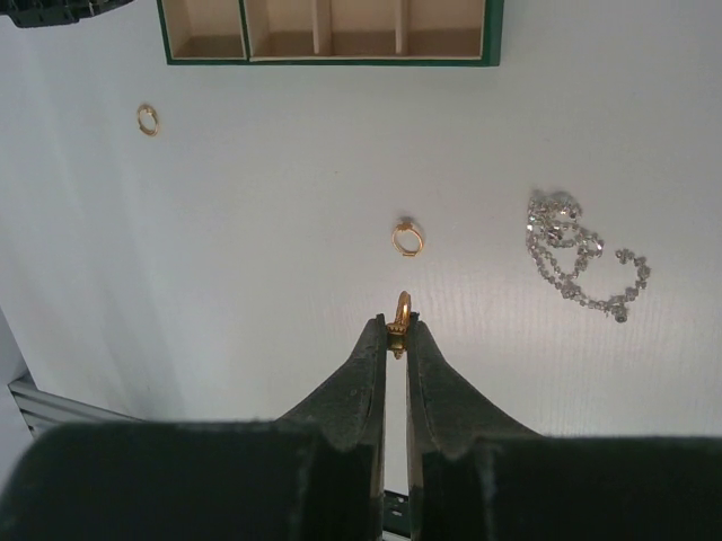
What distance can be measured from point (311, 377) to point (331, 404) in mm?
340

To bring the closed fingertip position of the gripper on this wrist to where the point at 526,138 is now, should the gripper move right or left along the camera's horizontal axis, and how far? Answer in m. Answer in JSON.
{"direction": "right", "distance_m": 0.078}

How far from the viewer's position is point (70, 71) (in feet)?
1.342

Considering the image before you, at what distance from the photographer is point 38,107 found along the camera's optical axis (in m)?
0.447

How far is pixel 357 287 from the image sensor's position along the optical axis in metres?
0.353

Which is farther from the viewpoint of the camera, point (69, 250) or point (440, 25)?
point (69, 250)

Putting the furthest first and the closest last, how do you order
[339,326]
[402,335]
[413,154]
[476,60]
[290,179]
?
[339,326], [290,179], [413,154], [476,60], [402,335]

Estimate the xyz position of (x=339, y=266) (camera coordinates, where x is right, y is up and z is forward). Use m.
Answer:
(-0.015, 0.003, 0.354)

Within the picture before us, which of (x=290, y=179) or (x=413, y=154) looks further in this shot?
(x=290, y=179)

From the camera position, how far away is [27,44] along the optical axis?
0.421 meters

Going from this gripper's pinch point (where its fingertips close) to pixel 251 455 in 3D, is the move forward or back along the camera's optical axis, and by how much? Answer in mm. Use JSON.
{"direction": "back", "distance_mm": 116}

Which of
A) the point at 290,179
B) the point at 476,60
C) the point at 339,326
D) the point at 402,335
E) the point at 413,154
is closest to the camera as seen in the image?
the point at 402,335

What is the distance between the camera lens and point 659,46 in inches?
8.37

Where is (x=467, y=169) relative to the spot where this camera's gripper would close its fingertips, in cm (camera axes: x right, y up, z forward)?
(5.1, 7.6, 13.1)

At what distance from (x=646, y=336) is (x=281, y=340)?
0.903 ft

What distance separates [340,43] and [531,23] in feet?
0.355

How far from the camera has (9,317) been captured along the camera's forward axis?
636 millimetres

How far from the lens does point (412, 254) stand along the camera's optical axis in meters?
0.319

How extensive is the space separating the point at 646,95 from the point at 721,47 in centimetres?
3.4

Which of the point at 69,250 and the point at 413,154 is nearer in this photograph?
the point at 413,154

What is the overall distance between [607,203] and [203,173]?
287 mm

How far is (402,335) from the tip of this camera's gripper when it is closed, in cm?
2.4

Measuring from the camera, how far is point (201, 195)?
39.3cm

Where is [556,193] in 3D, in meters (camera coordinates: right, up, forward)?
(0.108, 0.043, 0.260)

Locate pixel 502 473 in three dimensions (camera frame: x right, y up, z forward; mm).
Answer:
(9, -13, 30)

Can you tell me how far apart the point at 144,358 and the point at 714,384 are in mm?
503

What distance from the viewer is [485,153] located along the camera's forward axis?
0.271 metres
